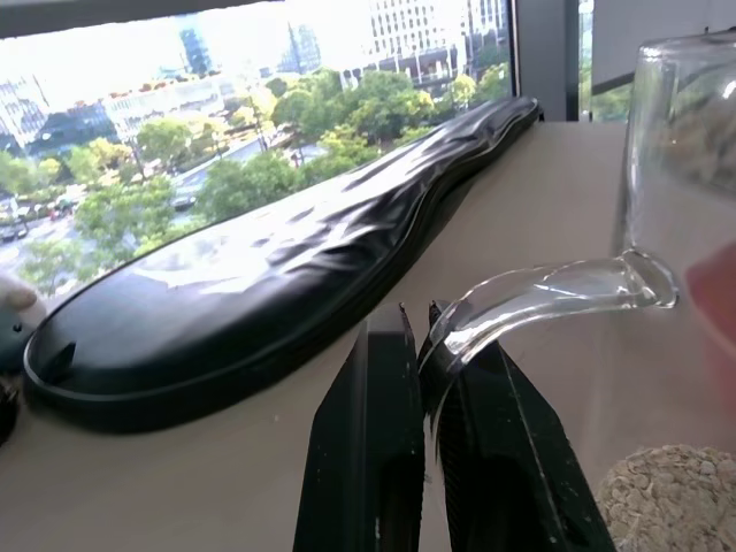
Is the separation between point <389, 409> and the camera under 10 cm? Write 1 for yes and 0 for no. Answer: 1
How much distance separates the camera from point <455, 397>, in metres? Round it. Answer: 0.07 m.
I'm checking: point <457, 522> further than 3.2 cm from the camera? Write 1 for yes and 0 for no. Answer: 1
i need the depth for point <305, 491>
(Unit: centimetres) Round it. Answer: 6 cm.
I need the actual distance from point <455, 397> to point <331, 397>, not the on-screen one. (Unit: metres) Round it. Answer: 0.02 m.
